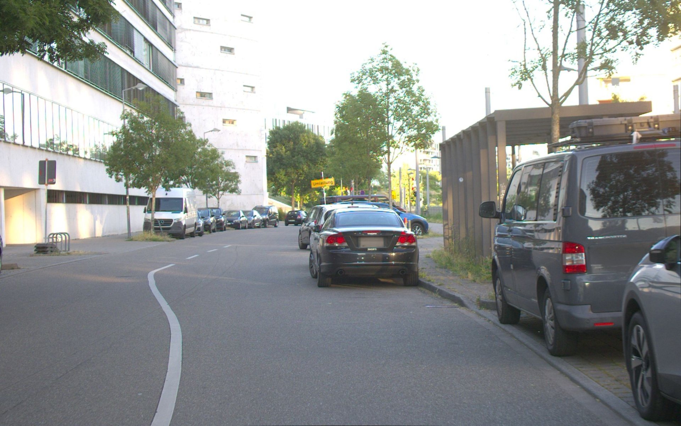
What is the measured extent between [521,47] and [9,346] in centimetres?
869

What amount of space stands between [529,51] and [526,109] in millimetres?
1929

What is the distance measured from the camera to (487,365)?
1114cm

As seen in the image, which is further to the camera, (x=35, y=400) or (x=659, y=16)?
(x=659, y=16)

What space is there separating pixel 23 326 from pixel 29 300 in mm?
4442

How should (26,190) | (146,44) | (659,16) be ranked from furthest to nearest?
(146,44) > (26,190) > (659,16)

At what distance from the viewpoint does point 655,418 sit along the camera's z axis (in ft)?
26.3

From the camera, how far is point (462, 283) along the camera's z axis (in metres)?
20.2

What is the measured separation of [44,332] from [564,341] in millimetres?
6375

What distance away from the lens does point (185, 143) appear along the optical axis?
5560 cm

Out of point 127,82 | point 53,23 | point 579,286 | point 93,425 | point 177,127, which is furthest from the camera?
point 127,82

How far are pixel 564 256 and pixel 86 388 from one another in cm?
441

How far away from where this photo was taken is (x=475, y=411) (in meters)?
8.91

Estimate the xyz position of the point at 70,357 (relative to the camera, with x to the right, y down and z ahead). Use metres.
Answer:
(-2.62, 1.44, 11.86)

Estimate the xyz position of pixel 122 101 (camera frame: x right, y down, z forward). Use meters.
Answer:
(-12.32, -6.07, 69.50)

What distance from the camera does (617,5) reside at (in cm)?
1555

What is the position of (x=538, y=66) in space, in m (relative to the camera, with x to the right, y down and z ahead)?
(2.82, -1.99, 17.10)

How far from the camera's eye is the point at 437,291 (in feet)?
66.5

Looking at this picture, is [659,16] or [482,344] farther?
[659,16]

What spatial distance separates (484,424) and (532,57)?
9.57 m

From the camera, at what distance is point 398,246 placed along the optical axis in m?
20.8

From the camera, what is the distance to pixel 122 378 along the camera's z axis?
410 inches

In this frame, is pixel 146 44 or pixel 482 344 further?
pixel 146 44
